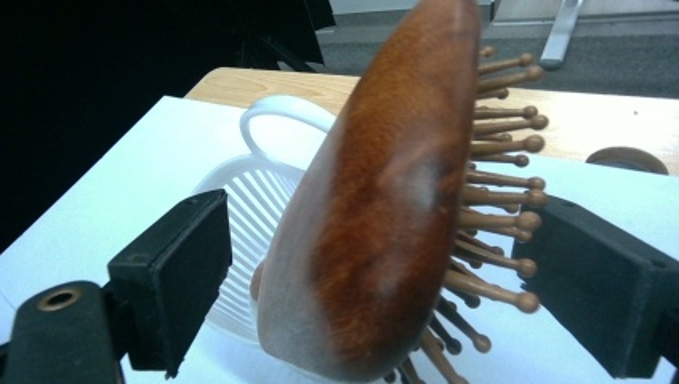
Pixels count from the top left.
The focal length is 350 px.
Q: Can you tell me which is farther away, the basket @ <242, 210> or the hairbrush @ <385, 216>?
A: basket
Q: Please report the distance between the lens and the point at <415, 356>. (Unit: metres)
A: 0.208
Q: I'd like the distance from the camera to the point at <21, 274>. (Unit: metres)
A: 0.364
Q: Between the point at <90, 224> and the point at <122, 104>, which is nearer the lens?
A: point at <90, 224>
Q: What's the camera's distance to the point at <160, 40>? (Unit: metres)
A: 1.093
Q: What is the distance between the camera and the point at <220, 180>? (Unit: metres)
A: 0.225
